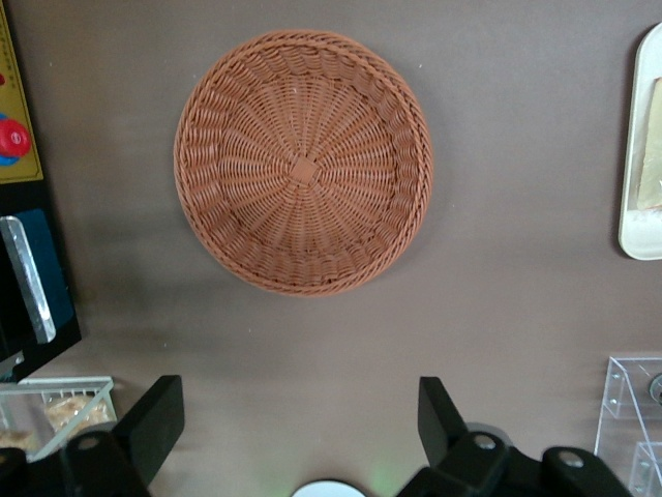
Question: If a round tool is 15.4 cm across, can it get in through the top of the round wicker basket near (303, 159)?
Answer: yes

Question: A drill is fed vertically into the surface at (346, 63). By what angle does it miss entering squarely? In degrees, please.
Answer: 63 degrees

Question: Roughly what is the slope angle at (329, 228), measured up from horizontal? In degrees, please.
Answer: 0 degrees

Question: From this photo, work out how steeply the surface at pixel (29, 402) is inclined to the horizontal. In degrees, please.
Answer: 2 degrees

